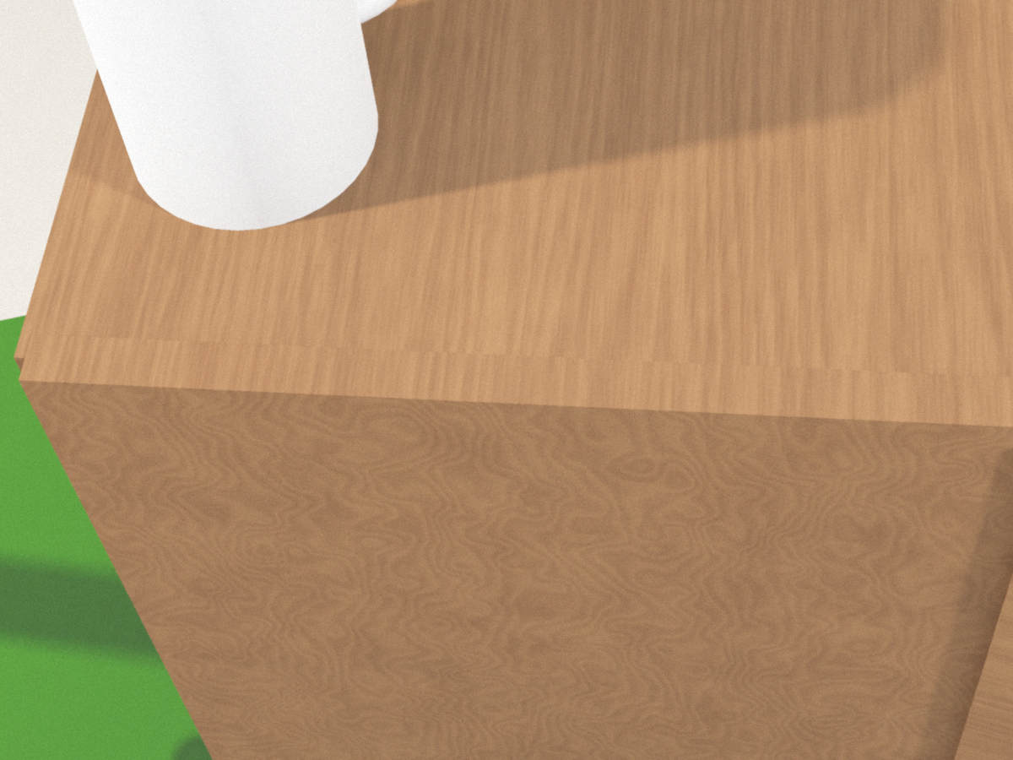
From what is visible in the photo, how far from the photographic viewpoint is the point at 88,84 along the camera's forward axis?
100.06 inches

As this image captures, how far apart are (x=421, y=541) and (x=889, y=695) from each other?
17.4 cm

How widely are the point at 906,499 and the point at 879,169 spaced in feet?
0.311

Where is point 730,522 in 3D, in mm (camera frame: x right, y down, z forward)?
(65, 41, 559)

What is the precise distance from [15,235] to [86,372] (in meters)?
1.949

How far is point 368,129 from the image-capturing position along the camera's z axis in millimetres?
562

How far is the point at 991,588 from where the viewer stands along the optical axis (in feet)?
1.891

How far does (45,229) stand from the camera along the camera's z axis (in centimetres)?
241.1

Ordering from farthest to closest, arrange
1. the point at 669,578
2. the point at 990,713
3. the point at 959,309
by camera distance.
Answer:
the point at 990,713 > the point at 669,578 > the point at 959,309

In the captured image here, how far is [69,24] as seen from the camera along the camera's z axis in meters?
2.605

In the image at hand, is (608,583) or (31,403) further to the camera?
(608,583)

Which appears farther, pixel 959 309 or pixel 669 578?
pixel 669 578

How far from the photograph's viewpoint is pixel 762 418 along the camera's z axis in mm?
511

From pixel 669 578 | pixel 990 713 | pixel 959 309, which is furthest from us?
pixel 990 713

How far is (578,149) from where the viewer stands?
0.565 metres

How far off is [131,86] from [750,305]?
0.177m

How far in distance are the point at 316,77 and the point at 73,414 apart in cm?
11.8

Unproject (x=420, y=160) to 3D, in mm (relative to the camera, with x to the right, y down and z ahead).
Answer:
(-25, -64, 567)

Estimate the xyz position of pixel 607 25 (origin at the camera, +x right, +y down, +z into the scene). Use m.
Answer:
(0.031, -0.108, 0.591)

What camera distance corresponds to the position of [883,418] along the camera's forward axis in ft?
1.661

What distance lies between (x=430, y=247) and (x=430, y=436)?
0.180 ft

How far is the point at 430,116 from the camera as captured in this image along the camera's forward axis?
576mm
